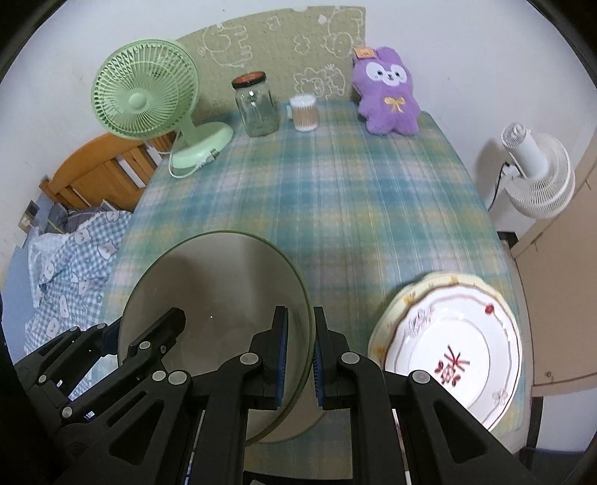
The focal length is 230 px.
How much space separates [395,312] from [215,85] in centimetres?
62.9

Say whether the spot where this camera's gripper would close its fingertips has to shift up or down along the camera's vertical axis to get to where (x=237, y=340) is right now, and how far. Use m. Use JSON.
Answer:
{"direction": "down", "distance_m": 0.025}

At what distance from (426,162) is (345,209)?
20.8 cm

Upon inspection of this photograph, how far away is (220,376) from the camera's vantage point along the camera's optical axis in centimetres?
6.7

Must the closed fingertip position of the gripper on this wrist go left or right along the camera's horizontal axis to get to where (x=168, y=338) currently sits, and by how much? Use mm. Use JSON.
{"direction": "left", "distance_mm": 80}

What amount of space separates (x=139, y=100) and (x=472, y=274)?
585 millimetres

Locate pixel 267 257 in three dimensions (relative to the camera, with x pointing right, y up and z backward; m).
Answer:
(-0.016, -0.001, -0.126)

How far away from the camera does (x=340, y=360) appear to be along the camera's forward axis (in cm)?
7.7

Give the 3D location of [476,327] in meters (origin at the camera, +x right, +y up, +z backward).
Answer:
(0.209, -0.084, -0.197)

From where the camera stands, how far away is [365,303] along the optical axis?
0.870ft

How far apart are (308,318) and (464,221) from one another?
0.339 m

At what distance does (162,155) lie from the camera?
0.581m

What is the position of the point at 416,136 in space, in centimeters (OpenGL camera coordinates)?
(26.3, 26.1, -40.5)

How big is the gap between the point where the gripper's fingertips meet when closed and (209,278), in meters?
0.066

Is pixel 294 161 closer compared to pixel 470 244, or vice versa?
pixel 470 244

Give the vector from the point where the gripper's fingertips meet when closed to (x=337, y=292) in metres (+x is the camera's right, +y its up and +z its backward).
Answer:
(0.049, -0.009, -0.148)

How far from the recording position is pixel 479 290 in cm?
19.7

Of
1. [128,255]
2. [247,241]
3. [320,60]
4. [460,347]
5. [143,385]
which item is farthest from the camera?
[320,60]

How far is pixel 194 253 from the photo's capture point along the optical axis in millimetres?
139

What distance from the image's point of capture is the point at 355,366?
0.240 feet

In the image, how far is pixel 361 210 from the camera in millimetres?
330

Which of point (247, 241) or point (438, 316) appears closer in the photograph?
point (247, 241)

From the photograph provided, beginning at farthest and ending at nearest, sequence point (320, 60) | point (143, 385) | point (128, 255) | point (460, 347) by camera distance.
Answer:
point (320, 60) > point (128, 255) > point (460, 347) > point (143, 385)

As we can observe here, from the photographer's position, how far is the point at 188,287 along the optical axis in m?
0.147

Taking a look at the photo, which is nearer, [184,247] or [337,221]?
[184,247]

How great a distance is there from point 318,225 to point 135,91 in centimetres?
38.5

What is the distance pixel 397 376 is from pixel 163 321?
135 mm
